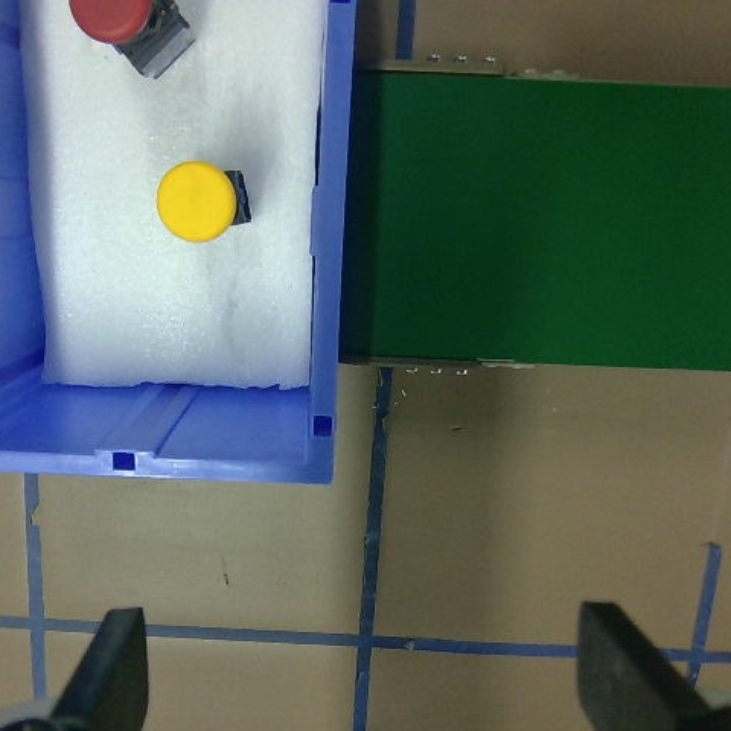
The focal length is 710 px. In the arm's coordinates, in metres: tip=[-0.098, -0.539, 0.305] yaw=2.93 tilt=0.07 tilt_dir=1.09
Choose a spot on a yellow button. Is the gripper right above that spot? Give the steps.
Yellow button: pixel (197, 197)
Spot straight below the gripper: (336, 421)
Error right in the picture: about -0.065 m
Error up in the picture: about 0.107 m
Picture right, in the arm's axes = (cos(yaw), sin(yaw)) = (cos(2.93), sin(2.93)) = (-0.978, 0.210)
Picture up, in the arm's axes = (-sin(yaw), cos(yaw)) = (-0.210, -0.978)
Move = error right * picture right + error up * picture up = -0.065 * (-0.978, 0.210) + 0.107 * (-0.210, -0.978) = (0.041, -0.118) m
Target = tip + move = (-0.098, -0.539) + (0.041, -0.118) = (-0.057, -0.657) m
Distance to move = sqrt(0.041^2 + (-0.118)^2) = 0.125 m
Lined up (within 0.02 m)? 0.125 >= 0.02, so no
